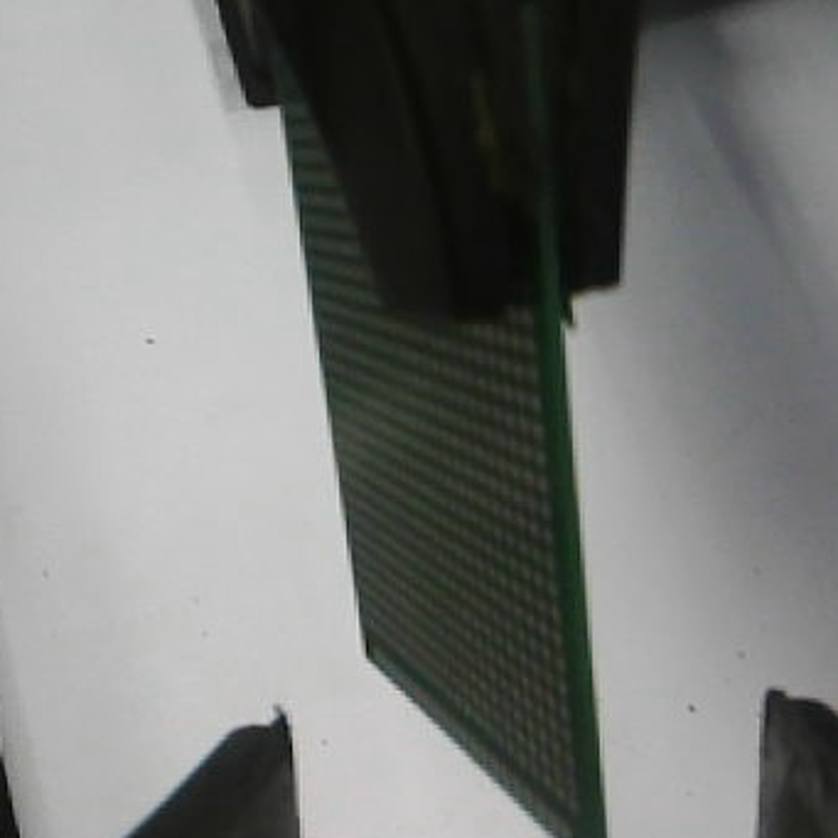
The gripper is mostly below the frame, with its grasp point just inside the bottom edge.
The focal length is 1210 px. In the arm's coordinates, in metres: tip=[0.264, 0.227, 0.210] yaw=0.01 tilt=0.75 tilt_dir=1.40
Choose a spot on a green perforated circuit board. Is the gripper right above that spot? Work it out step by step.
Green perforated circuit board: pixel (446, 409)
Spot straight below the gripper: (518, 818)
Gap right in the picture ≈ -0.009 m
Gap up in the picture ≈ 0.041 m
Picture right, in the arm's axes = (cos(yaw), sin(yaw)) = (cos(0.01), sin(0.01)) = (1.000, 0.010)
Picture up, in the arm's axes = (-sin(yaw), cos(yaw)) = (-0.010, 1.000)
Move = gap right * picture right + gap up * picture up = -0.009 * (1.000, 0.010) + 0.041 * (-0.010, 1.000) = (-0.009, 0.041) m
Target = tip + move = (0.264, 0.227) + (-0.009, 0.041) = (0.255, 0.268) m
Distance to move = sqrt((-0.009)^2 + 0.041^2) = 0.042 m
Lined up (within 0.02 m)? 0.042 >= 0.02, so no
